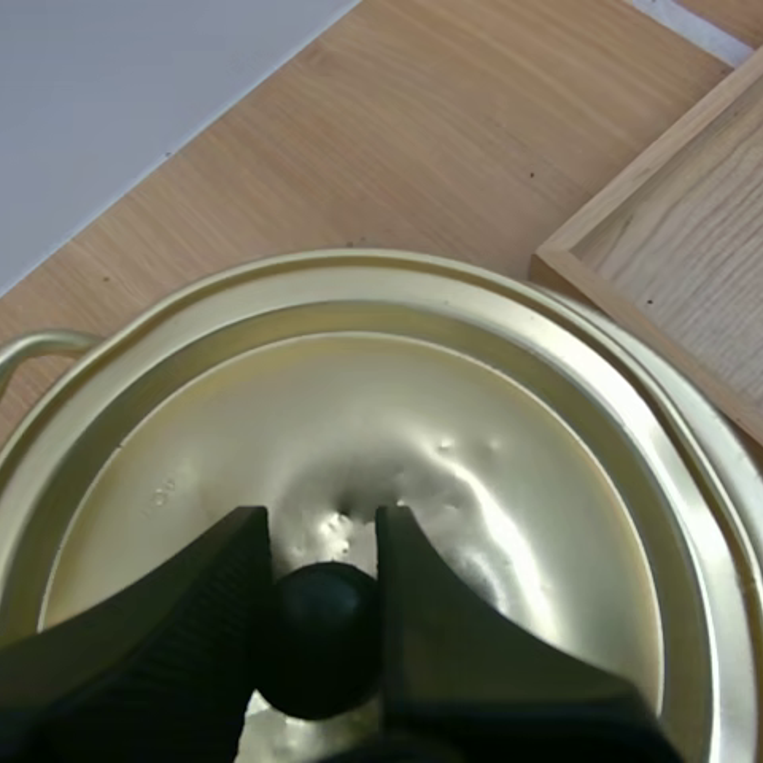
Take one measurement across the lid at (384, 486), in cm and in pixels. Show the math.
True size ~ 15.6 cm
Opposite edges: (10, 440), (740, 530)
Size in pixels = sqrt((740 - 10)**2 + (530 - 440)**2) = 736 px
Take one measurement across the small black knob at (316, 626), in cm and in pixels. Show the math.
True size ~ 2.7 cm
Opposite edges: (316, 565), (316, 719)
Size in pixels = 719 - 565 = 154 px
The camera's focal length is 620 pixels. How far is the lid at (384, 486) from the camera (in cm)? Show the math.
Distance = focal length * true size / size in pixels = 620 * 15.6 / 736 = 13.1 cm
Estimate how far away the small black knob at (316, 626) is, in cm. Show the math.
Distance = focal length * true size / size in pixels = 620 * 2.7 / 154 = 10.9 cm
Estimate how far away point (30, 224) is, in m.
0.26
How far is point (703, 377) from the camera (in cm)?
18.2
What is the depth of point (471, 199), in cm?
23.7
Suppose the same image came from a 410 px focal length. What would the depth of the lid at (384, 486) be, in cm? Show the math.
Distance = focal length * true size / size in pixels = 410 * 15.6 / 736 = 8.7 cm
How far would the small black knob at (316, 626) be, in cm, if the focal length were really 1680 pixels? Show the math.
Distance = focal length * true size / size in pixels = 1680 * 2.7 / 154 = 29.5 cm
